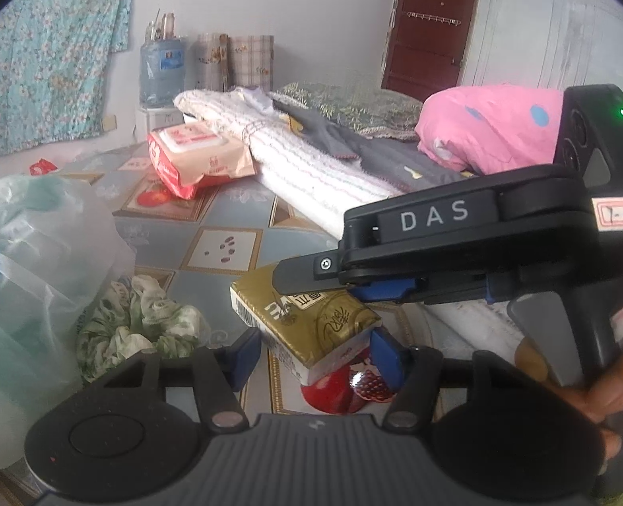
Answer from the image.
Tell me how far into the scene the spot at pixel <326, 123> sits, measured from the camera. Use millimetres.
Approximately 410 millimetres.

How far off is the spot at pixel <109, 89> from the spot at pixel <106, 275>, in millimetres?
Approximately 1738 millimetres.

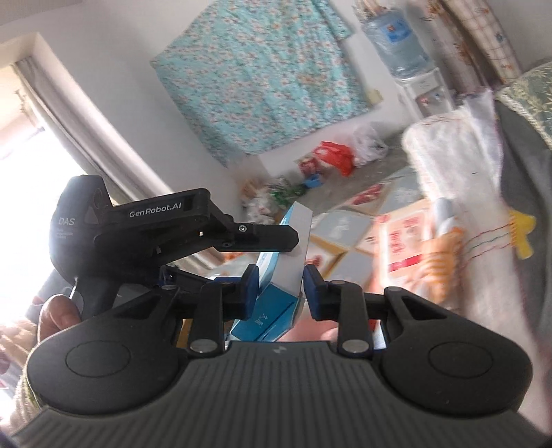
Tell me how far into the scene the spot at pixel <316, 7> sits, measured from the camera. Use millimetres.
Approximately 1194 millimetres.

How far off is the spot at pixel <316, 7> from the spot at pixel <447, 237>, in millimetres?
Approximately 1595 millimetres.

